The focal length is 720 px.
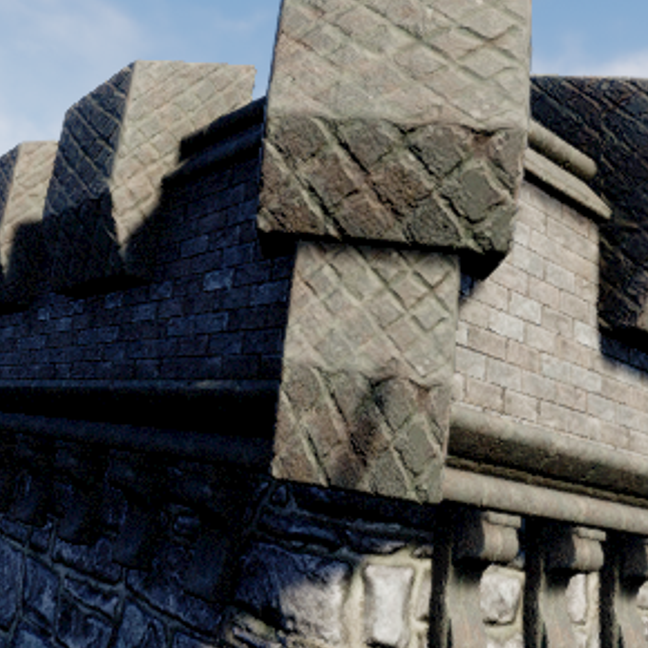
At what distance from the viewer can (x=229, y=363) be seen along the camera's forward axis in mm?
4565

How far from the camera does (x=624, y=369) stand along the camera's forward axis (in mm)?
5653

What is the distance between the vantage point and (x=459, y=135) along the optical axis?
3914 mm

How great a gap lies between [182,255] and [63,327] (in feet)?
6.41

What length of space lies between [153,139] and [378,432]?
3107mm

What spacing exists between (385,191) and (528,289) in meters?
1.39

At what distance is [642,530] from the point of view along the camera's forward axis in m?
5.76

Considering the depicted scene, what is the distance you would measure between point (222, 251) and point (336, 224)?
119cm

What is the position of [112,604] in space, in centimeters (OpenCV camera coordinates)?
(-172, 224, 571)

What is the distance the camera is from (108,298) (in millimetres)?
5984

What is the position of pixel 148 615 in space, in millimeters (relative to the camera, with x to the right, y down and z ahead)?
(-1334, 2154, 5355)

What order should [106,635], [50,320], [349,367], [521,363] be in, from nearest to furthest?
1. [349,367]
2. [521,363]
3. [106,635]
4. [50,320]

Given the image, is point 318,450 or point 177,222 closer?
point 318,450

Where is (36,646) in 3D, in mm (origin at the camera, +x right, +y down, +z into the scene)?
(-2649, 2948, 6418)

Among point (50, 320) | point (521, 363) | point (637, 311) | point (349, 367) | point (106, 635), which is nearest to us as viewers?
point (349, 367)

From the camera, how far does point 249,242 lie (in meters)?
4.71

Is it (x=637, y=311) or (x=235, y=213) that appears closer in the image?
(x=235, y=213)

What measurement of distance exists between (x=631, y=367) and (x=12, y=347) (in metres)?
5.77

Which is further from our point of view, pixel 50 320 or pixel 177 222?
pixel 50 320

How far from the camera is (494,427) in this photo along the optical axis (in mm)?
4366

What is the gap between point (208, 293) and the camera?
490 cm

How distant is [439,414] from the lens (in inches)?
156

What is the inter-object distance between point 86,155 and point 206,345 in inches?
88.6
